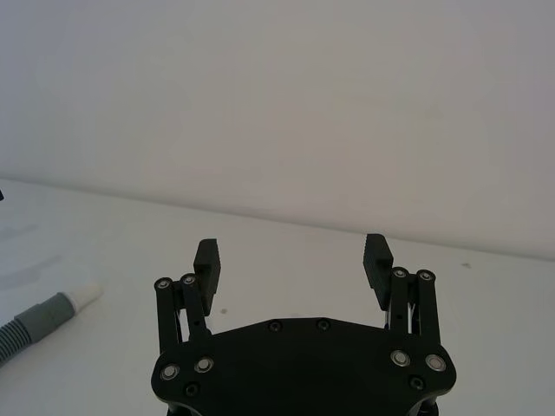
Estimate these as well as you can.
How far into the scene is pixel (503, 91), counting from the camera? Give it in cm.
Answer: 34.8 cm
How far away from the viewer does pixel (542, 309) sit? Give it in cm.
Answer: 35.1 cm
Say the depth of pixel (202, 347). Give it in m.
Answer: 0.111 m
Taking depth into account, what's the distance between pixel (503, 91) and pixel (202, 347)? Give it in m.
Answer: 0.387 m
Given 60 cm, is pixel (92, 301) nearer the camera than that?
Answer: yes
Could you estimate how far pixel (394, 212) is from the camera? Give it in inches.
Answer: 17.4 in
